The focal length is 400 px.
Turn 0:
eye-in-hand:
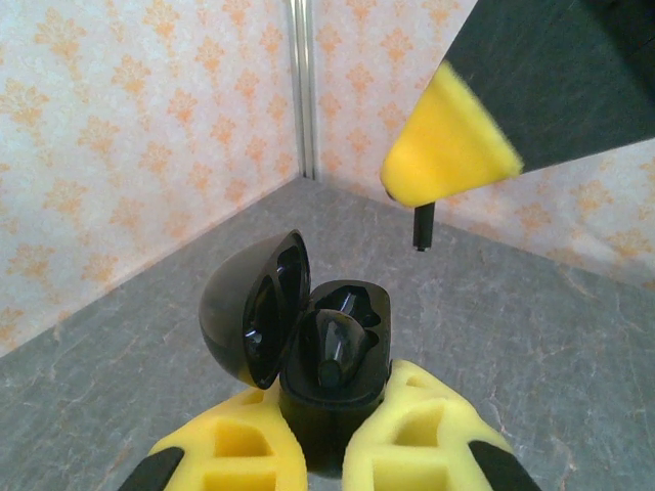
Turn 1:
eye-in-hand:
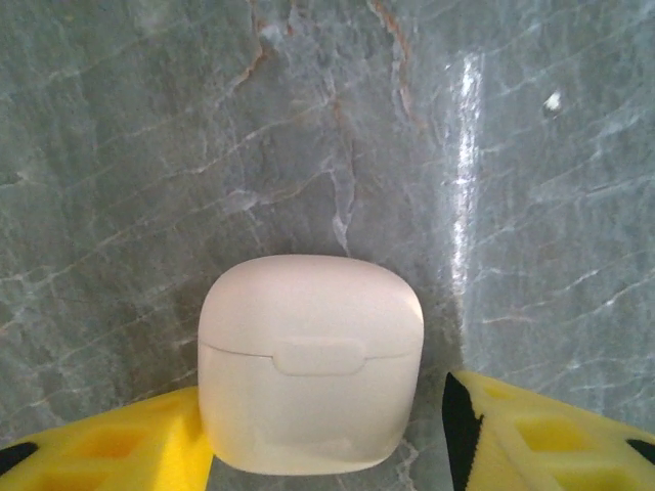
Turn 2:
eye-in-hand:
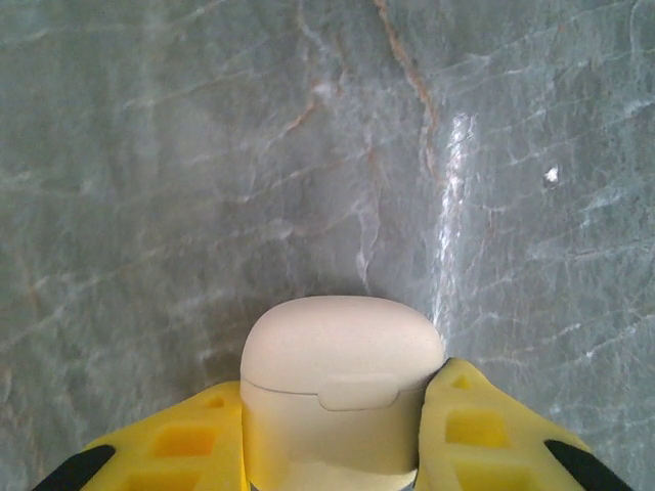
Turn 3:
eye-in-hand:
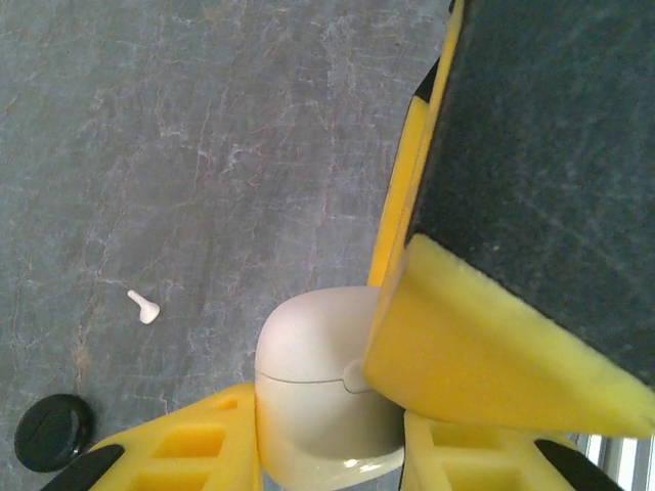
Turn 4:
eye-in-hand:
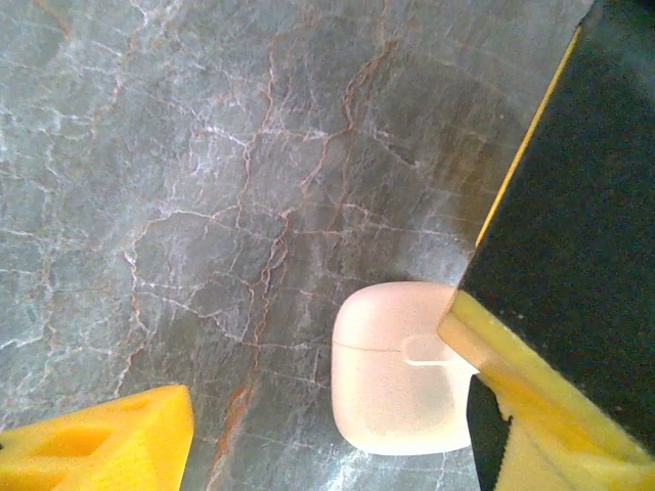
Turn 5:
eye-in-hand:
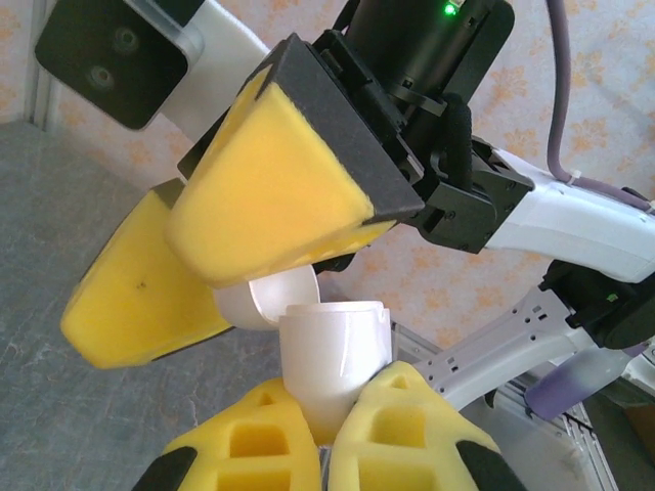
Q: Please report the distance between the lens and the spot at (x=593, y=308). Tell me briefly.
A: From the lens, the spot at (x=593, y=308) is about 36.5cm away.
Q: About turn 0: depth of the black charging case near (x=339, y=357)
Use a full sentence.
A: The black charging case near (x=339, y=357) is at a depth of 7.0cm.
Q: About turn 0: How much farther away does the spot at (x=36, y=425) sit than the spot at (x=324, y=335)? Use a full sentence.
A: Measured from the camera, the spot at (x=36, y=425) sits behind the spot at (x=324, y=335) by 37.4cm.
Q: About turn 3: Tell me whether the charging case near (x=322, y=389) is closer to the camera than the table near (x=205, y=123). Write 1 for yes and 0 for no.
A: 1
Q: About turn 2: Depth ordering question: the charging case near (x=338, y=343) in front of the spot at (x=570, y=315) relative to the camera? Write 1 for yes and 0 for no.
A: 1
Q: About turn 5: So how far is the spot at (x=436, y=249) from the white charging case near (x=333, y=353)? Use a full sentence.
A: Measured point to point, the spot at (x=436, y=249) and the white charging case near (x=333, y=353) are 67.6cm apart.
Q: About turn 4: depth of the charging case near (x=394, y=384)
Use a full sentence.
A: The range from the camera to the charging case near (x=394, y=384) is 10.4cm.
